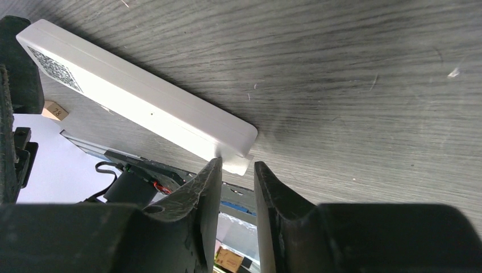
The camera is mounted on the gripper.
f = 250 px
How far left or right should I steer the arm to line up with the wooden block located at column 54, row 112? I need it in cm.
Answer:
The side-to-side move that centers the gripper on the wooden block located at column 54, row 112 is 25.7cm to the left.
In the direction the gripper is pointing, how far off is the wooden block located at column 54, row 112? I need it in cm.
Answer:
Counting only the direction the gripper points, the wooden block located at column 54, row 112 is ahead of the jaw tips by 15.7cm.
